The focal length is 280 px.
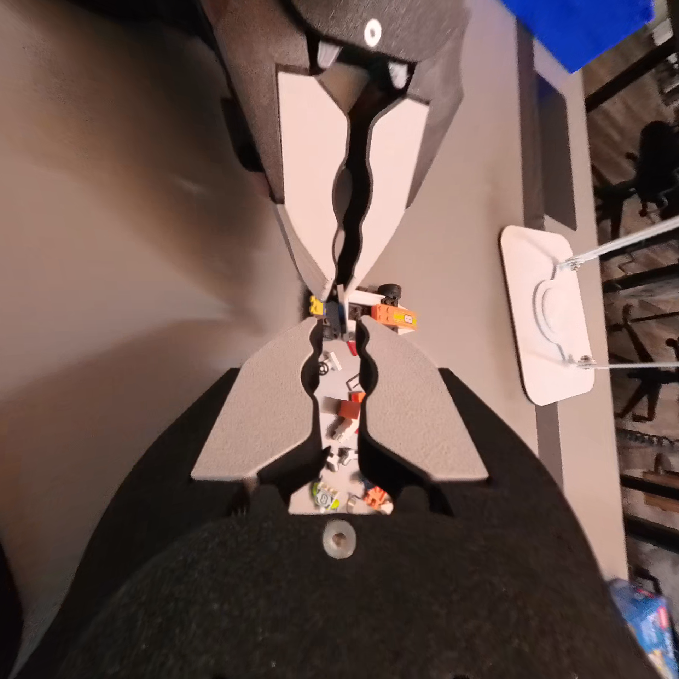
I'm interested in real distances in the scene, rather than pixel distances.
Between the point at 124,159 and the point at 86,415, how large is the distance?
162 millimetres

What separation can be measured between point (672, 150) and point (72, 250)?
2.544 meters

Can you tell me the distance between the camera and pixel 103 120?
0.182m

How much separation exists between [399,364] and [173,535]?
0.240ft

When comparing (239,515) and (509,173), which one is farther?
(509,173)

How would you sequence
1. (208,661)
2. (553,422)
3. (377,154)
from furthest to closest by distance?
(553,422), (377,154), (208,661)

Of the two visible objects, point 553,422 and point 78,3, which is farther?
point 553,422

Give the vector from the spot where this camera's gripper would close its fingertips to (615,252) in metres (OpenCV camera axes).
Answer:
(1.553, -0.483, 1.461)

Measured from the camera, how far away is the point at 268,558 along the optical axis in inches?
1.85

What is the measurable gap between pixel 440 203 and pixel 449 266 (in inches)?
2.86

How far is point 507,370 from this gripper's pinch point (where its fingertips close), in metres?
0.273

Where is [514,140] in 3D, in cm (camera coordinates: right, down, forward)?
(24.6, -28.0, 40.1)

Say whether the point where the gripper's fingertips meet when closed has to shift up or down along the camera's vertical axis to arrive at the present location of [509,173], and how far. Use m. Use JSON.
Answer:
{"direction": "up", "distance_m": 0.215}

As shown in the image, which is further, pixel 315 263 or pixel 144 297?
pixel 144 297

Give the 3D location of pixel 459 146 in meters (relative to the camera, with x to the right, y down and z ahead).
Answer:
(0.144, -0.231, 0.342)

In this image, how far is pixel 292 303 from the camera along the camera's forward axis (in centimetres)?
22.4

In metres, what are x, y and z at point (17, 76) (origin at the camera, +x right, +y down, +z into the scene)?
(-0.187, -0.153, 0.166)

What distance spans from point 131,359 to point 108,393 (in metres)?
0.022

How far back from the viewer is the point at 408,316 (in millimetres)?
257

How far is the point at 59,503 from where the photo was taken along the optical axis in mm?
151

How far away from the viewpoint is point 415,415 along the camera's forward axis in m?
0.078

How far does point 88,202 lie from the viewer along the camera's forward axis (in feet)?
0.568

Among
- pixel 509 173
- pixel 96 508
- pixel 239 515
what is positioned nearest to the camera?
pixel 239 515

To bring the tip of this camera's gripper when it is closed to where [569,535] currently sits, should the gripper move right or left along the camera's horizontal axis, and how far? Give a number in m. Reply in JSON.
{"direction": "right", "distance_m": 0.043}

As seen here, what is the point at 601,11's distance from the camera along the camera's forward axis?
42.3 centimetres

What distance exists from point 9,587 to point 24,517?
0.096ft

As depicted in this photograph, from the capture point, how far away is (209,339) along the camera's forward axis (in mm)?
194
